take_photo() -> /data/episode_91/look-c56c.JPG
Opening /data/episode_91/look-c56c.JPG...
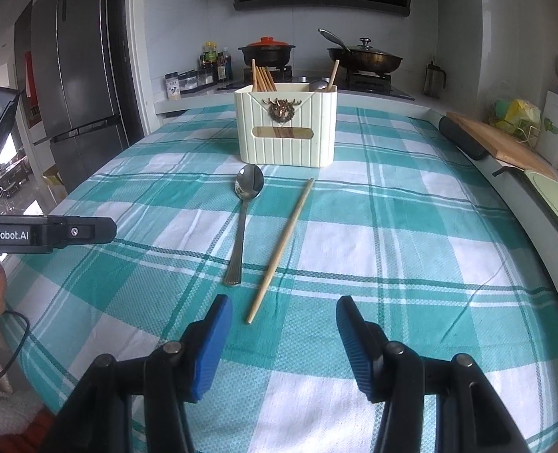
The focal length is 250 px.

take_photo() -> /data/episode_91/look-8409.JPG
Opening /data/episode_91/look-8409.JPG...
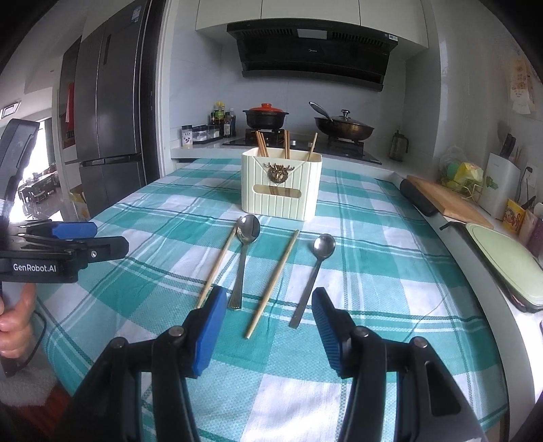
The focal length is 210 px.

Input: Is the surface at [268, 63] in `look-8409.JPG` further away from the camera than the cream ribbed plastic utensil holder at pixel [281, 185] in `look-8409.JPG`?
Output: Yes
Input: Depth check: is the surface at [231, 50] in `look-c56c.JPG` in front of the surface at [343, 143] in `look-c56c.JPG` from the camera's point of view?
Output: No
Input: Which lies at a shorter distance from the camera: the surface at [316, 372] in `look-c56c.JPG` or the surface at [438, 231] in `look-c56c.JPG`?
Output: the surface at [316, 372] in `look-c56c.JPG`
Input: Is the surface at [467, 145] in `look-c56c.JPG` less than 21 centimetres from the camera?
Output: No
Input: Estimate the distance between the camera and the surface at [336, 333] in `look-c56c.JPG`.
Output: Maybe 17.7 centimetres.
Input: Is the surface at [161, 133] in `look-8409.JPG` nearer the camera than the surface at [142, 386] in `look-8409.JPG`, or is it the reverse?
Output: The surface at [142, 386] in `look-8409.JPG` is nearer the lens.
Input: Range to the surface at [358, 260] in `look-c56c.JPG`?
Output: It's roughly 23.6 centimetres from the lens.
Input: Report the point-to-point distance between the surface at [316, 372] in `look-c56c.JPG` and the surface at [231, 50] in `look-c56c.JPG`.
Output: approx 150.1 centimetres
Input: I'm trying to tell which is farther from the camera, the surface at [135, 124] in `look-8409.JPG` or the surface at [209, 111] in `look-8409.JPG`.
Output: Looks like the surface at [209, 111] in `look-8409.JPG`.
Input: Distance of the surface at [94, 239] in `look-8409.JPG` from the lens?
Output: I'd estimate 11.7 centimetres.
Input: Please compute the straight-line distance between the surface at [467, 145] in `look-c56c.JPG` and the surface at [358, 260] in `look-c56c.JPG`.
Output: About 44.2 centimetres, straight-line.
